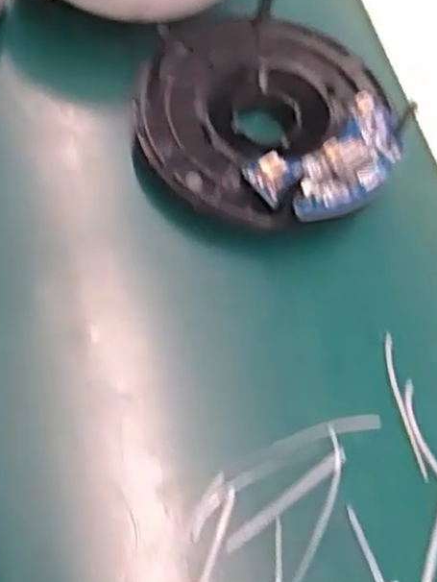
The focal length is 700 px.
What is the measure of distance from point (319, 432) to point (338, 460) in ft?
0.035

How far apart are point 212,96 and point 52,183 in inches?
2.87

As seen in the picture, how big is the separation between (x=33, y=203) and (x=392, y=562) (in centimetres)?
17.4

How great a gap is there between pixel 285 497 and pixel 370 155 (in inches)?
5.02

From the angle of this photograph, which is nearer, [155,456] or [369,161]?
[155,456]

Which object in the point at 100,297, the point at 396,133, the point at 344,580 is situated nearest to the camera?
the point at 344,580

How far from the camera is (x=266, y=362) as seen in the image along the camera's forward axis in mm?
253

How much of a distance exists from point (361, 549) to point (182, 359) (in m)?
0.082

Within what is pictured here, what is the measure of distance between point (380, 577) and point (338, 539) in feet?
0.053

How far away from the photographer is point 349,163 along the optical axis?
267mm

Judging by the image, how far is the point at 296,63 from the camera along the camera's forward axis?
0.294 m

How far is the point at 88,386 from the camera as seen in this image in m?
0.237

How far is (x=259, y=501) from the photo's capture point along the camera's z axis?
231 millimetres

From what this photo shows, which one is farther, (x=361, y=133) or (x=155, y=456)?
(x=361, y=133)

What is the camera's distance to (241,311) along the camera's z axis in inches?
10.14

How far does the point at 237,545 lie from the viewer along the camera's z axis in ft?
0.733

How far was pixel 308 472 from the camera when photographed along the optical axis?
0.784 ft

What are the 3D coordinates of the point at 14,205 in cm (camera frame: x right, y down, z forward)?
(-7.8, -3.3, 25.8)

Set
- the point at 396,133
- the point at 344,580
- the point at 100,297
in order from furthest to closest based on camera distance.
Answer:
the point at 396,133 → the point at 100,297 → the point at 344,580

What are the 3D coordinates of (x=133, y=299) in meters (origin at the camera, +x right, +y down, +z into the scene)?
(-0.032, 0.003, 0.253)

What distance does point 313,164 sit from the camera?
263 mm

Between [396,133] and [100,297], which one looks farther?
[396,133]

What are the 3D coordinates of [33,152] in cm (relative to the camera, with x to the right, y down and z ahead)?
(-7.3, -5.5, 26.8)
